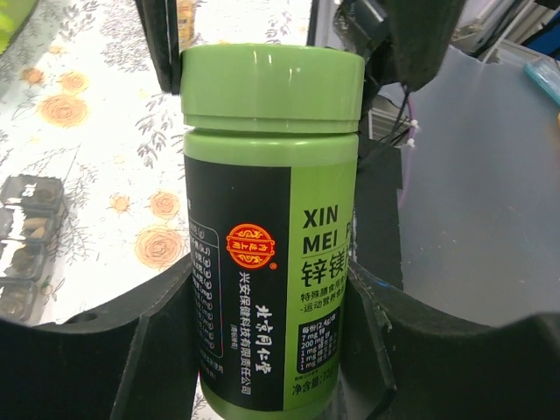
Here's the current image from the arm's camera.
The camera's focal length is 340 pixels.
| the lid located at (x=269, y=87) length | 4.5 centimetres |
